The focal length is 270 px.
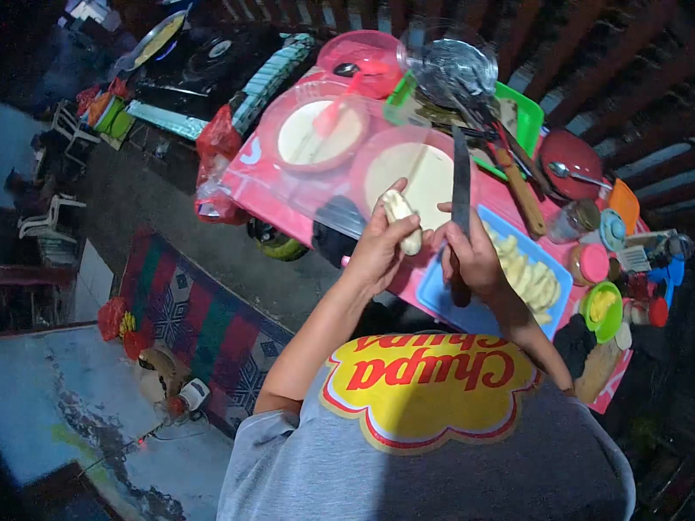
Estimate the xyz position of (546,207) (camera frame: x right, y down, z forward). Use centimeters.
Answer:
(48.2, -13.6, 50.9)

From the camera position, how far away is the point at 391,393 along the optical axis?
7.98 inches

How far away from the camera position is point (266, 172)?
59.9 cm

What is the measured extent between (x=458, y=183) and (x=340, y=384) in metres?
0.238

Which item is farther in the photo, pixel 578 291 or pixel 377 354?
pixel 578 291

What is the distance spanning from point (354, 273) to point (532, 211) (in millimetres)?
414

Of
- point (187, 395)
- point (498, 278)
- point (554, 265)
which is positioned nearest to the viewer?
point (498, 278)

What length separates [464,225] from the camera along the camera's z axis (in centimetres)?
27.8

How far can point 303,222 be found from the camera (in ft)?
1.806

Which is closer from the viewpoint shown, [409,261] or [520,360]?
[520,360]

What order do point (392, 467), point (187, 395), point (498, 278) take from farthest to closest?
point (187, 395) → point (498, 278) → point (392, 467)

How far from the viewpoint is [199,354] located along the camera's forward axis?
1.373 metres

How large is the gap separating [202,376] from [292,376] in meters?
1.424

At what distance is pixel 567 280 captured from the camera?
1.447ft

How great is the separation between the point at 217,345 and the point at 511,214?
60.33 inches

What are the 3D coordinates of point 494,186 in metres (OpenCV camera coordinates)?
(0.320, -0.167, 0.510)

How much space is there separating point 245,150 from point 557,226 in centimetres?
75.9

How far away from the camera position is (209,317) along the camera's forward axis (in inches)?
54.35

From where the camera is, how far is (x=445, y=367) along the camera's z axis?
0.722 feet

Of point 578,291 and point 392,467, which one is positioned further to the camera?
point 578,291

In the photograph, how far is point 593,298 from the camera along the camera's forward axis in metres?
0.409

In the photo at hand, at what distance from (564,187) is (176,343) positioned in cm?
199.4

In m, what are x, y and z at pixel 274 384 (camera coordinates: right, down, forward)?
(-0.098, 0.160, 0.312)
